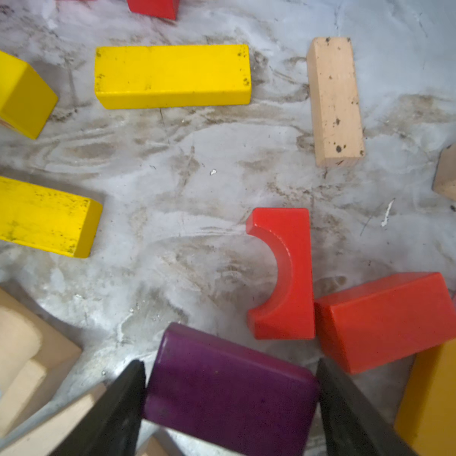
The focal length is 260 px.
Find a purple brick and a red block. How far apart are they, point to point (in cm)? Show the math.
Purple brick: at (228, 395), depth ~ 9.0 cm
Red block: at (387, 319), depth ~ 11.9 cm
Gap across the image ~ 7.5 cm
Depth gap = 11.9 - 9.0 = 2.9 cm
Total distance = sqrt(gap across the image**2 + depth gap**2) = sqrt(7.5**2 + 2.9**2) = 8.0 cm
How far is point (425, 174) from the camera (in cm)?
16.4
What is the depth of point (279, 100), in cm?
16.6
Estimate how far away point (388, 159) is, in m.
0.164
